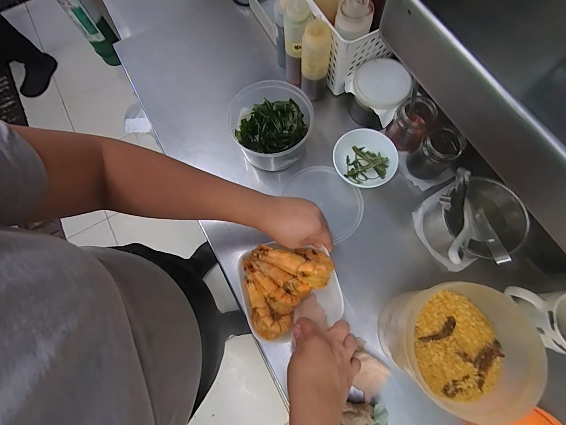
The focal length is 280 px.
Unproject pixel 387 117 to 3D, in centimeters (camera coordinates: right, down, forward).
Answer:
(18.4, -16.7, 49.5)

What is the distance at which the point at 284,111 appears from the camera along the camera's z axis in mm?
507

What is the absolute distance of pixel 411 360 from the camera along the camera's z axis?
31.9 cm

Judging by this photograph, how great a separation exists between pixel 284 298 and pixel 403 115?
366 millimetres

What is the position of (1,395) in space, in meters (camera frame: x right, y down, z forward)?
(-0.140, 0.091, 0.139)

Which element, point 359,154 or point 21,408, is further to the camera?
point 359,154

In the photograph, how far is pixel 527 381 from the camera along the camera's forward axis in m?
0.308

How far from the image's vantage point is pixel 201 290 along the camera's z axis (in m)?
1.313

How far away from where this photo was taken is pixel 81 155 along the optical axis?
0.911 feet

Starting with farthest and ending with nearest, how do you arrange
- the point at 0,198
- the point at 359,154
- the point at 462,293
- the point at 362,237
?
the point at 362,237
the point at 359,154
the point at 462,293
the point at 0,198

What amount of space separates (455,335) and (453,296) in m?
0.050

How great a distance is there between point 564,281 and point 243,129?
563 mm

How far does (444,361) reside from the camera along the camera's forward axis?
1.129ft

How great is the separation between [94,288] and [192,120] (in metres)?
0.492

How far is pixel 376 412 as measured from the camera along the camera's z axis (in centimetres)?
39.8

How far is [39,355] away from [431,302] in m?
0.403

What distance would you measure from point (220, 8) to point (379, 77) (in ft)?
1.505

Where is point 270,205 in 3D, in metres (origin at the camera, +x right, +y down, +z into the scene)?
(-0.017, -0.009, 0.388)

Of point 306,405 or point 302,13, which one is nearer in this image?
point 306,405

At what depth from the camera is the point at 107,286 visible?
20.7cm

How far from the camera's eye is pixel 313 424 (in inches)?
11.11

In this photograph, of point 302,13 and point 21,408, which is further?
point 302,13

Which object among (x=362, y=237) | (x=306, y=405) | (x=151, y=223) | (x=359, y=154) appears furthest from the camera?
(x=151, y=223)
